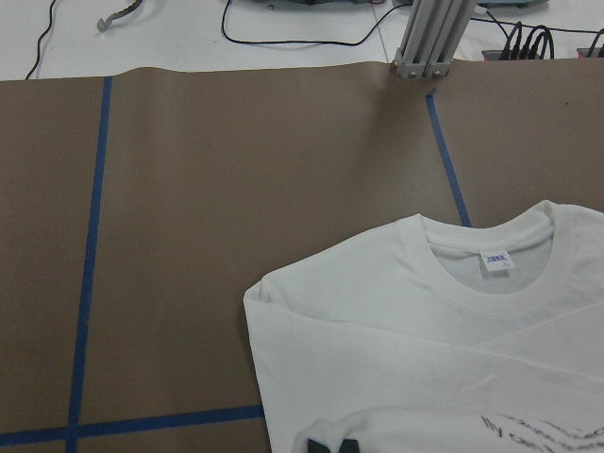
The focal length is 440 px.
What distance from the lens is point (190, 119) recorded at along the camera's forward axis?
52.5 centimetres

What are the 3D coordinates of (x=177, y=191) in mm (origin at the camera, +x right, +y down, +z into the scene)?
(-136, -42, 481)

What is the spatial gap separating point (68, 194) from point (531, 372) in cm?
50.1

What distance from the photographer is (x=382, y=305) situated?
0.436 m

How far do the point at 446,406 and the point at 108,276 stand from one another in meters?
0.342

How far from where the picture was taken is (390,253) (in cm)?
46.1

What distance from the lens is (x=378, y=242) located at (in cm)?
46.6

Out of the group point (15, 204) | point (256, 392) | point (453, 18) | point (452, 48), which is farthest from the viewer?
point (452, 48)

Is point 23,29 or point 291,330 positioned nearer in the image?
point 291,330

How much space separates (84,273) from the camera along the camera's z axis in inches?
17.09

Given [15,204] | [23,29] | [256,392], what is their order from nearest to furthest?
[256,392] < [15,204] < [23,29]

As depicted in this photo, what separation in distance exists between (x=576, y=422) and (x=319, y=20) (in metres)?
0.689

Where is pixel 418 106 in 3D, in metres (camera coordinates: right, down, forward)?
(0.146, -0.155, 0.554)

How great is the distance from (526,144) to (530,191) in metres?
0.067

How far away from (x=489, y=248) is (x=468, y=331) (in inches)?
3.84

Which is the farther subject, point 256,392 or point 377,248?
point 377,248

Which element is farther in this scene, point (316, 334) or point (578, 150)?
point (578, 150)

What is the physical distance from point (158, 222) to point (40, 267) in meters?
0.120

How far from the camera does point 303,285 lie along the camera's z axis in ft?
1.442

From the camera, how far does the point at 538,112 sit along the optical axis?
1.844ft

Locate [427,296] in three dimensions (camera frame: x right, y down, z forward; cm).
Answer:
(12.5, 6.8, 44.2)

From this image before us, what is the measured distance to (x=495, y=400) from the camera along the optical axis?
1.308ft

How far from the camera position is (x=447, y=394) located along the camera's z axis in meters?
0.399
